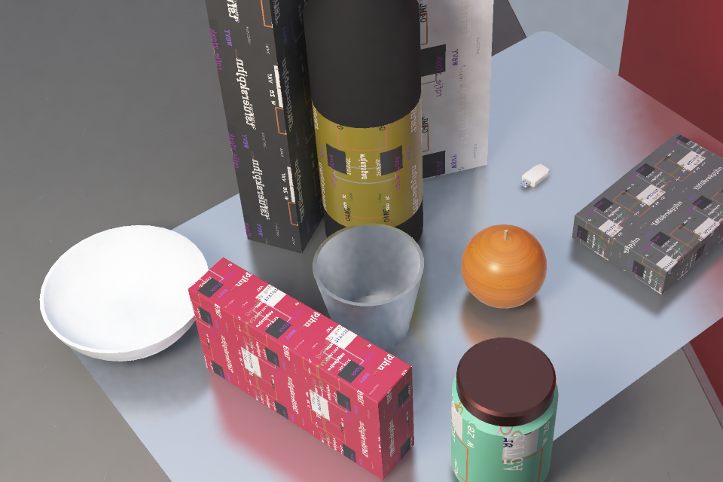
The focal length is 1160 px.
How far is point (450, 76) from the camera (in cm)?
99.6
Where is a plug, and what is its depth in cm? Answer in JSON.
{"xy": [535, 175], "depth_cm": 106.3}
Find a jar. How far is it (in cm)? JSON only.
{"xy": [503, 413], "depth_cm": 76.2}
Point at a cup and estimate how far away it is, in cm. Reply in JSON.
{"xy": [370, 278], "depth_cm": 96.6}
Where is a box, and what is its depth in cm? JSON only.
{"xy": [658, 214], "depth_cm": 99.0}
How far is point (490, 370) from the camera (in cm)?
78.6
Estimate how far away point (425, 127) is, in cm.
103.0
